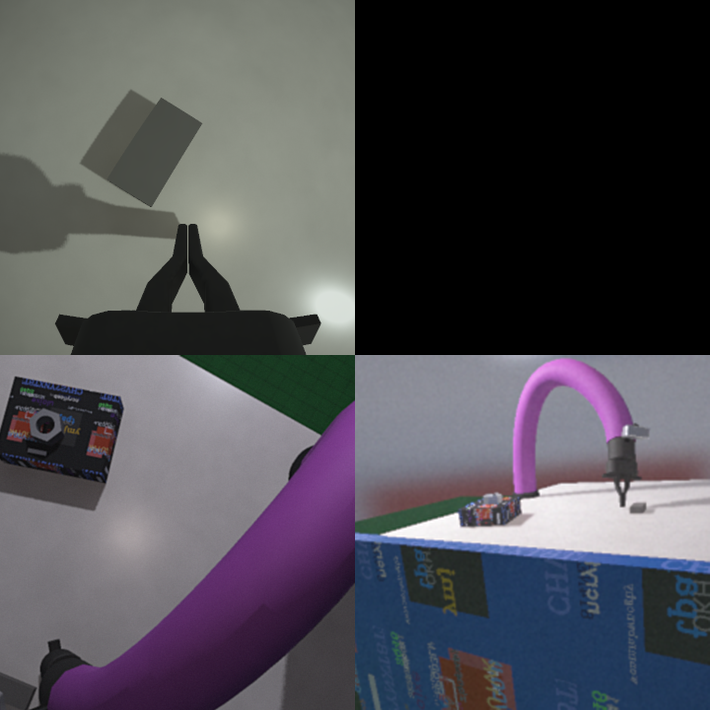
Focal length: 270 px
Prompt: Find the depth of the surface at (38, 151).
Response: About 0.152 m

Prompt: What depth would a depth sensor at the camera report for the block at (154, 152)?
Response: About 0.147 m

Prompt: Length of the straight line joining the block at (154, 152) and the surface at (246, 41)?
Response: About 0.117 m

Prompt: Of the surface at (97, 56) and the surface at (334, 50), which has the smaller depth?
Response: The surface at (97, 56)

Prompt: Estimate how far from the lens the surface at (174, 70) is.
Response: About 0.171 m

